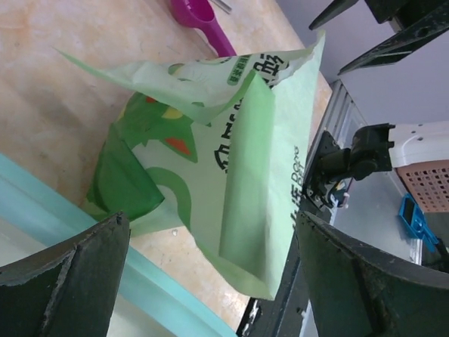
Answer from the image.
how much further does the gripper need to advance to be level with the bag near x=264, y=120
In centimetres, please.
4.6 cm

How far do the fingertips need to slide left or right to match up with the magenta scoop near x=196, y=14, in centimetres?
left by 2.9 cm

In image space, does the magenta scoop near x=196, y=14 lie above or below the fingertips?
above

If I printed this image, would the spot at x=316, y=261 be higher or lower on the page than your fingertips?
lower

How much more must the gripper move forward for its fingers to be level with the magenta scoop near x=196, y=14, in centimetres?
41.8 cm

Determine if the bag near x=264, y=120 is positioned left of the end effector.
no

